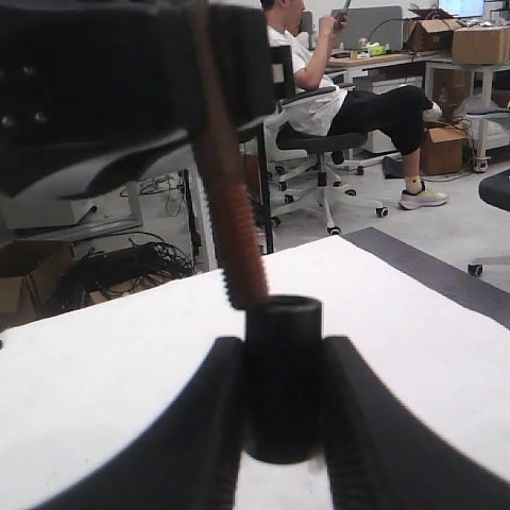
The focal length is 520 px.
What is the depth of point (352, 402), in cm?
8.8
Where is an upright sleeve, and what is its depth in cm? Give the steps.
Location: (282, 367)
Edges: (282, 294), (282, 463)
Size in the image = 463 − 294 = 169 px
Real size ≈ 3.4 cm
Depth = focal length × real size ÷ size in the image = 520 × 3.4 ÷ 169 = 10.5 cm
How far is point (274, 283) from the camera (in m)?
0.73
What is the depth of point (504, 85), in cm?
364.1
